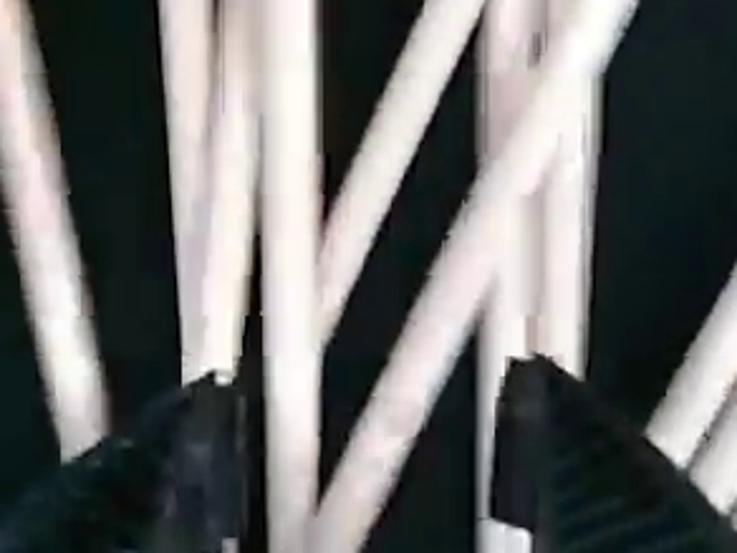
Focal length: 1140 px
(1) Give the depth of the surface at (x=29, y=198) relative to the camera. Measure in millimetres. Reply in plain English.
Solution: From where the picture was taken, the surface at (x=29, y=198) is about 127 mm away.
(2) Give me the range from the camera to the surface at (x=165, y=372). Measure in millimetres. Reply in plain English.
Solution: The camera sees the surface at (x=165, y=372) at a depth of 140 mm.
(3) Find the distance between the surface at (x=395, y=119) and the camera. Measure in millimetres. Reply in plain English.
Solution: From where the picture was taken, the surface at (x=395, y=119) is about 128 mm away.
